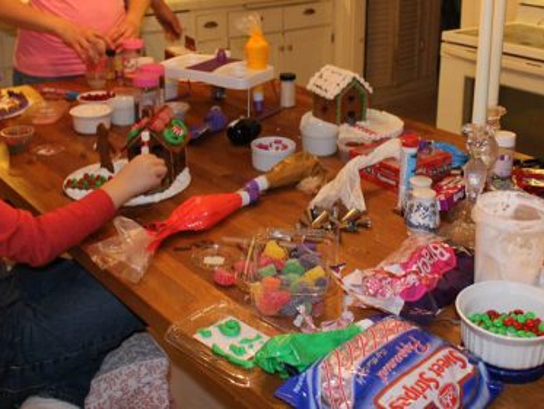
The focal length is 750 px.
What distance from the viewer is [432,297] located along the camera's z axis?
116 cm

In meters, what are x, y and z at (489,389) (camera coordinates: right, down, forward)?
(0.28, 0.24, 0.97)

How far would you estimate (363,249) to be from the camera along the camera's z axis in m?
1.39

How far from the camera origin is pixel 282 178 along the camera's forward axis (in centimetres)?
165

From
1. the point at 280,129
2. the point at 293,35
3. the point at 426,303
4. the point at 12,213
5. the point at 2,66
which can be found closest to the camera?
the point at 426,303

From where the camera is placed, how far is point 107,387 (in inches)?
58.9

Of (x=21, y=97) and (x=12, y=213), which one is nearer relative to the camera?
(x=12, y=213)

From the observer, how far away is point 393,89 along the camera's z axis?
5363 millimetres

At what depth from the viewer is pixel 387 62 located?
520cm

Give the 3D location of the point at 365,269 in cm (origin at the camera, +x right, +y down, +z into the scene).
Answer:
(16, 11, 130)

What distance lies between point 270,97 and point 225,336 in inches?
54.1

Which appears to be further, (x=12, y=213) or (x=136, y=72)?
(x=136, y=72)

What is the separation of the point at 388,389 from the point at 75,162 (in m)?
1.17

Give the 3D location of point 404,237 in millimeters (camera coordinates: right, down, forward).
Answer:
(253, 62, 1432)

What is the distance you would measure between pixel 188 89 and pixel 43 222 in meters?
1.13

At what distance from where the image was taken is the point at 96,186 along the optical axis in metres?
1.67

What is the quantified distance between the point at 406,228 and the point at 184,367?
502mm

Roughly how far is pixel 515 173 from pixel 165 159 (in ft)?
2.55

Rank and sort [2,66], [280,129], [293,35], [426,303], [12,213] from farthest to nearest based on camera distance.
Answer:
[293,35] → [2,66] → [280,129] → [12,213] → [426,303]

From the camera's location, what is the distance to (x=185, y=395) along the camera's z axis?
1521 millimetres

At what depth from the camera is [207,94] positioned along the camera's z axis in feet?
8.01

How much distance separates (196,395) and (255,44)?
1083 mm
